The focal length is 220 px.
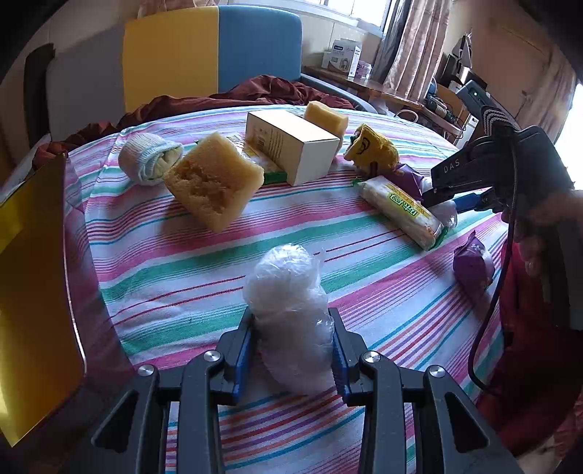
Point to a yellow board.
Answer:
[32,291]

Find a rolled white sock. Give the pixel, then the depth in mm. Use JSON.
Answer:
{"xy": [149, 160], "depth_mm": 159}

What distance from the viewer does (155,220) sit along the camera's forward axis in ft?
0.53

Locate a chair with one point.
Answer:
(218, 55)

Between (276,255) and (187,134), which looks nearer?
(276,255)

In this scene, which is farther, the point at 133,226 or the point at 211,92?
the point at 211,92

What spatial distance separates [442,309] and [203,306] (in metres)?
0.18

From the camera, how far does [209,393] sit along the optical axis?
0.06 m

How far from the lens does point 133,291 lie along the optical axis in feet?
0.41

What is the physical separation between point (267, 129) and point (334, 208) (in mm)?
107

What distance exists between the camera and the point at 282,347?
101mm

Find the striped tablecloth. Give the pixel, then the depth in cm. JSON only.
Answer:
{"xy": [218, 263], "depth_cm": 14.8}

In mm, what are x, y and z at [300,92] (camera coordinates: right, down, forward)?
(32, -507, 566)

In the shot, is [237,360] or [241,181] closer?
[237,360]

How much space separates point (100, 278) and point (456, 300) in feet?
0.98

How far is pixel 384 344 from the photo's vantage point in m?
0.13

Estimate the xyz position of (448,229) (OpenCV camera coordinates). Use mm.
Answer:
(195, -31, 223)

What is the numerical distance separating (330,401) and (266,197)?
17.0cm

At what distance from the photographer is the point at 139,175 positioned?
0.16 meters

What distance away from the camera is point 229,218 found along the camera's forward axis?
0.15 meters

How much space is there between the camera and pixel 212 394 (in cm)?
6.4
